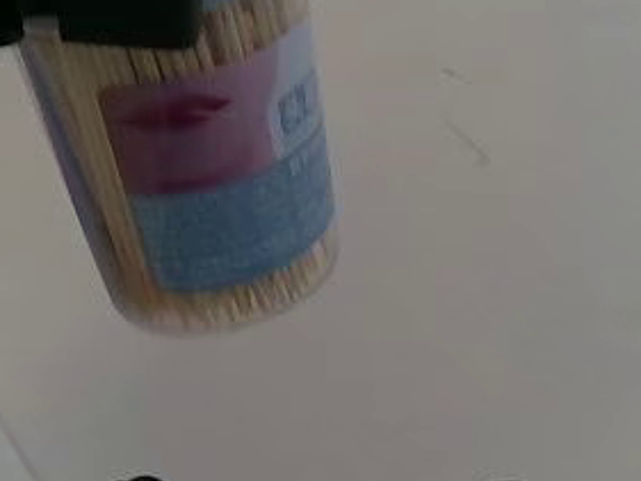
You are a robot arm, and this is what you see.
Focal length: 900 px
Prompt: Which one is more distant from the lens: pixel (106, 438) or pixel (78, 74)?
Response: pixel (106, 438)

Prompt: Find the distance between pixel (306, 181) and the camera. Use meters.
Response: 0.151 m

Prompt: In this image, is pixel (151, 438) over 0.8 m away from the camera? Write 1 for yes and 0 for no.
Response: 0

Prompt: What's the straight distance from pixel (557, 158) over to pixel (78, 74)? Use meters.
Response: 0.323 m

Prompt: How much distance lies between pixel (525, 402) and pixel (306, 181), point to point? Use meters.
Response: 0.299 m

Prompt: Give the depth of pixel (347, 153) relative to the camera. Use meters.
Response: 0.499 m

